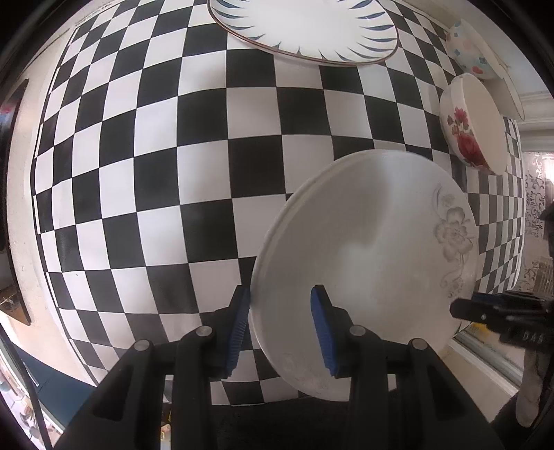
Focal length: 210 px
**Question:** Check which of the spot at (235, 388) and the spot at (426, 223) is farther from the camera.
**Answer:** The spot at (235, 388)

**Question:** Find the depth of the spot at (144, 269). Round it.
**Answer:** Around 16 centimeters

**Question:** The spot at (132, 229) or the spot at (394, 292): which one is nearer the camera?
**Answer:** The spot at (132, 229)

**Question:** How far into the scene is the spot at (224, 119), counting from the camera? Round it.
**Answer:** Around 15 centimeters

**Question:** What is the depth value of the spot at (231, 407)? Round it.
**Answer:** Around 20 centimeters

